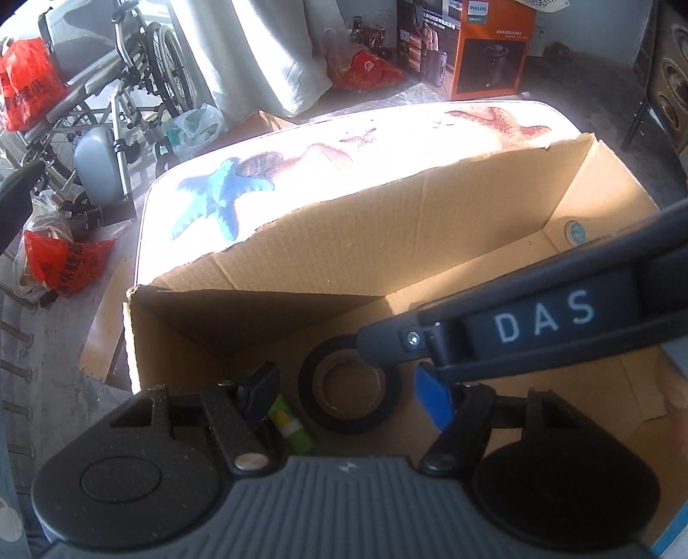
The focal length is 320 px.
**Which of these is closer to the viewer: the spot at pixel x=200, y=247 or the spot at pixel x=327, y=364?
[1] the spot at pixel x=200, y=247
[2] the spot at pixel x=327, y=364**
2

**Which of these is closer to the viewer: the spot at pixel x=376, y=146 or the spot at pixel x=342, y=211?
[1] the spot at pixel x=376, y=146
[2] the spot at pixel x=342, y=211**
2

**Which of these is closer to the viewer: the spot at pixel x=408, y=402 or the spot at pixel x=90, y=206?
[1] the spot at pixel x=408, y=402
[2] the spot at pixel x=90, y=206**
1

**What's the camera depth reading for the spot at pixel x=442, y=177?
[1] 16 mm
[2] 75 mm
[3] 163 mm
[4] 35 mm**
3

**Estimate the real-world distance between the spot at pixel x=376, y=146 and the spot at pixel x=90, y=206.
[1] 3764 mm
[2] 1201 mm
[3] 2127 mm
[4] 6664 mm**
2

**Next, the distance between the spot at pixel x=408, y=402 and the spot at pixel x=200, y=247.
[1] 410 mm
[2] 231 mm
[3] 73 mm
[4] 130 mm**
2

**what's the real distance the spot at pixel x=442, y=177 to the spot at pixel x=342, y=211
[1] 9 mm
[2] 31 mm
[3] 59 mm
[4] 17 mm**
3

